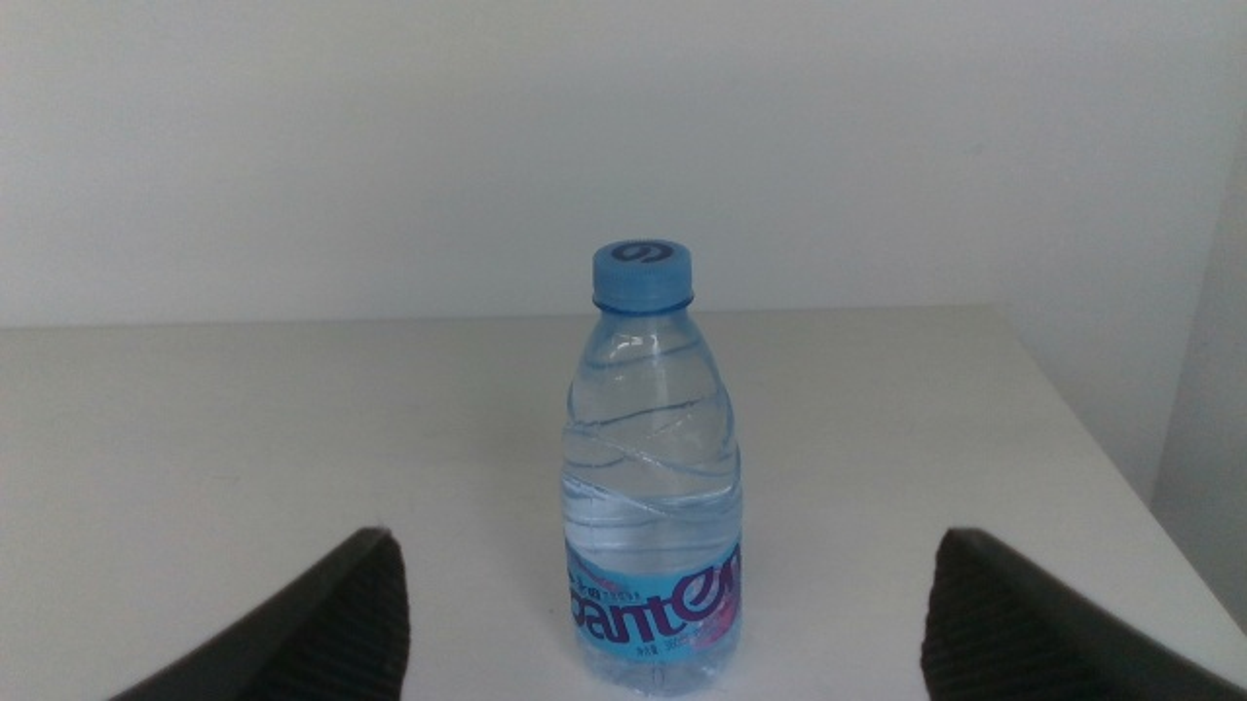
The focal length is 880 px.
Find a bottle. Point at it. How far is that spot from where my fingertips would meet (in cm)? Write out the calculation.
Where the fingertips would meet: pixel (672, 584), depth: about 11.9 cm
Bottle: pixel (651, 456), depth: about 27.2 cm
Ahead = object depth - fingertip depth = 27.2 - 11.9 = 15.3 cm
Right of the fingertips: about 0.2 cm
Down from the fingertips: about 0.1 cm
Straight-line distance = sqrt(ahead^2 + right^2 + down^2) = sqrt(15.3^2 + 0.2^2 + 0.1^2) = 15.3 cm
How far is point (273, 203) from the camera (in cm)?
62.2
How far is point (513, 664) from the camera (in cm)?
34.0
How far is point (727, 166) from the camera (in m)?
0.59
